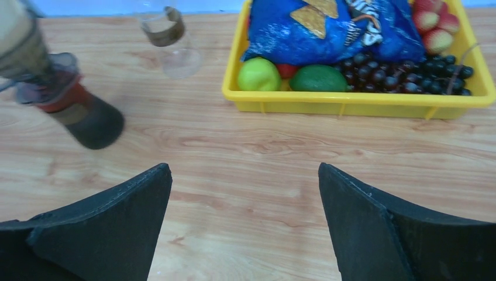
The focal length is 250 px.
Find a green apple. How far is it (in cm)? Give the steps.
Position in the image: (259, 76)
Opposite edges: (238, 74), (279, 74)
Size in the image = 279 − 238 = 41 px
Physical size ≈ 6.4 cm
Distance from the camera = focal length × physical size / size in the image = 250 × 6.4 / 41 = 39.0 cm
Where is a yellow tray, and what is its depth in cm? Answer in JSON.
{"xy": [429, 106], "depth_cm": 34.9}
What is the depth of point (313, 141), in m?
0.396
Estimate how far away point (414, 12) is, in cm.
39.2
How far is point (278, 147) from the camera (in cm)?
40.0
